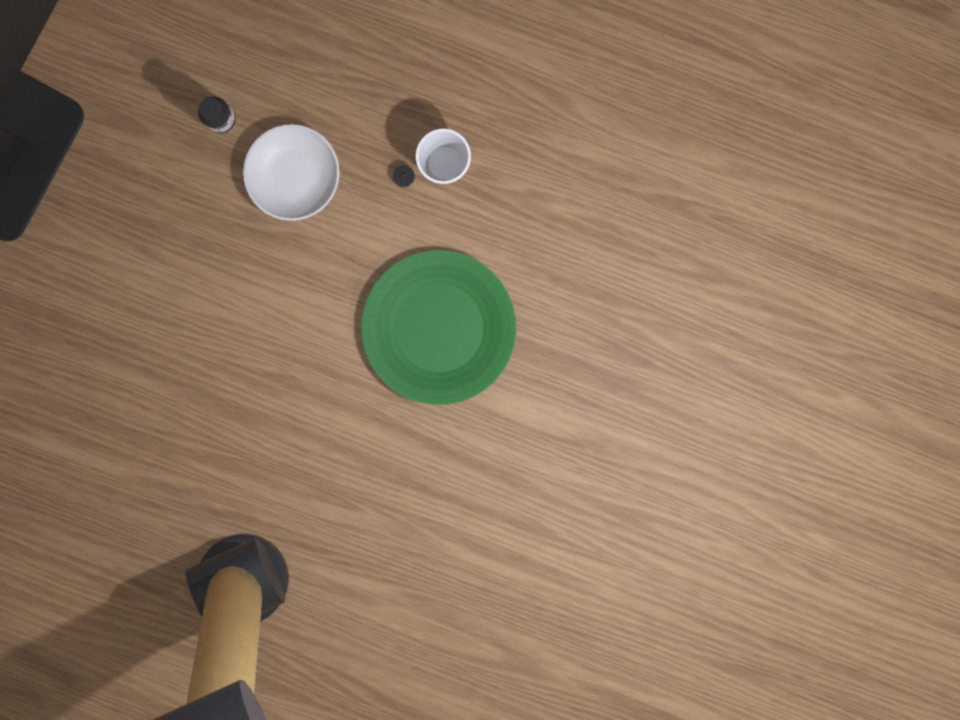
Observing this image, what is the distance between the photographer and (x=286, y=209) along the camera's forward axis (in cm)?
281.3

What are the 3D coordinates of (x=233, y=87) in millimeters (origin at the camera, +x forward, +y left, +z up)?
(2827, 343, 379)

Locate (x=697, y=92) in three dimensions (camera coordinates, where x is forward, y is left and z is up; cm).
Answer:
(282.5, -30.2, 37.2)

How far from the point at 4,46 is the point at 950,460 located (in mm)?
1389

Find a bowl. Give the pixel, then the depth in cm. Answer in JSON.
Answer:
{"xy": [291, 172], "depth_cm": 282.2}

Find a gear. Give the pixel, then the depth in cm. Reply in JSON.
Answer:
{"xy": [403, 171], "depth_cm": 280.7}

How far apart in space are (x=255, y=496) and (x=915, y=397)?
927 millimetres

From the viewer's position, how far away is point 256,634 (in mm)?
2481

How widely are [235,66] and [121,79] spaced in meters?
0.160

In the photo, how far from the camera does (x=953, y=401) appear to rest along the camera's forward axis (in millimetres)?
2823

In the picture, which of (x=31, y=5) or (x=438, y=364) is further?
(x=438, y=364)

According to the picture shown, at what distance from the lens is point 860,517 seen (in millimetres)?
2822

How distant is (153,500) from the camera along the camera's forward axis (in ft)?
9.267

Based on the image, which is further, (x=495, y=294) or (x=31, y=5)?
(x=495, y=294)

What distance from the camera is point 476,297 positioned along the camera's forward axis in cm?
281.9

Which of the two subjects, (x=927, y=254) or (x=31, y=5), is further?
(x=927, y=254)

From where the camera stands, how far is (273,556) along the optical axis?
9.150 ft

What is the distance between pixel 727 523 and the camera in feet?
9.261

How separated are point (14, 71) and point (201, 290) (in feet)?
1.279
